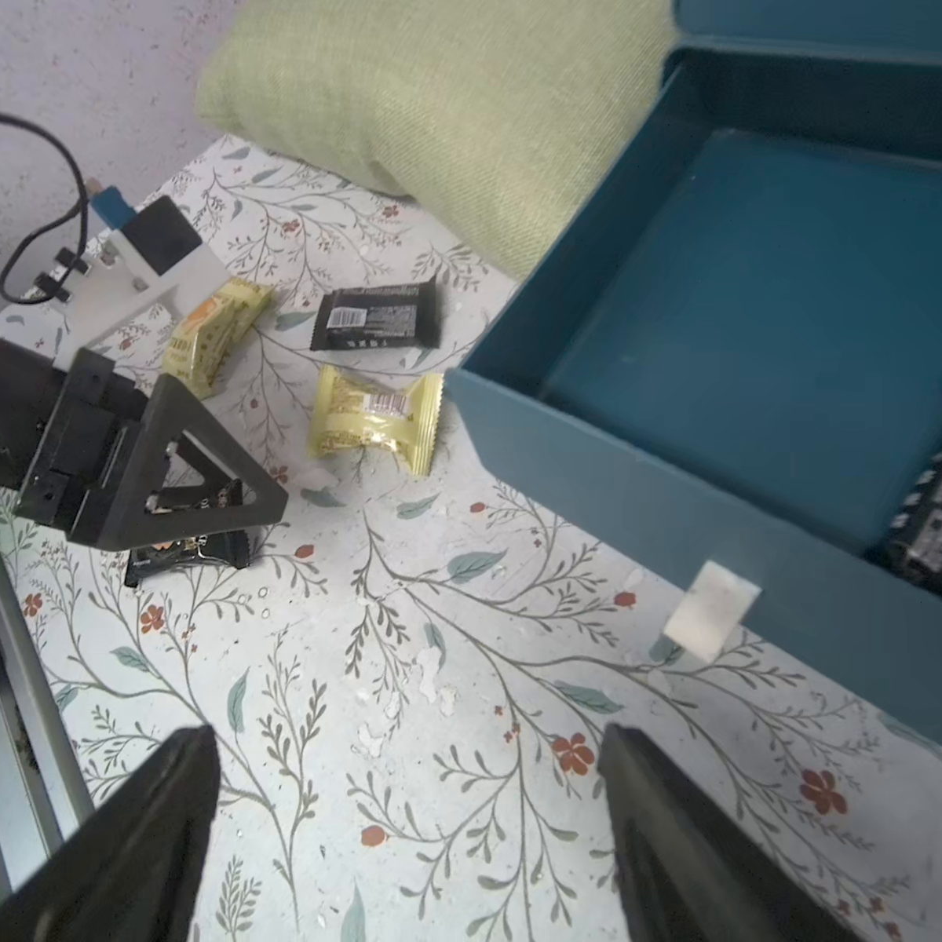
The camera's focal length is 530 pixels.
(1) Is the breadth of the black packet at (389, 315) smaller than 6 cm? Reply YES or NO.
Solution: YES
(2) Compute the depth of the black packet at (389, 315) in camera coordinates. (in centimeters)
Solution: About 35.3 cm.
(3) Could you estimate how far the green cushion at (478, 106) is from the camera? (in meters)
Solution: 0.279 m or so.
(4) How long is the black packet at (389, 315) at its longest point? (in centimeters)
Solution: I make the black packet at (389, 315) about 8.2 cm.
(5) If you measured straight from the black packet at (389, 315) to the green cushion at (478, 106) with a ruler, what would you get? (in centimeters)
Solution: Estimated: 12.3 cm.
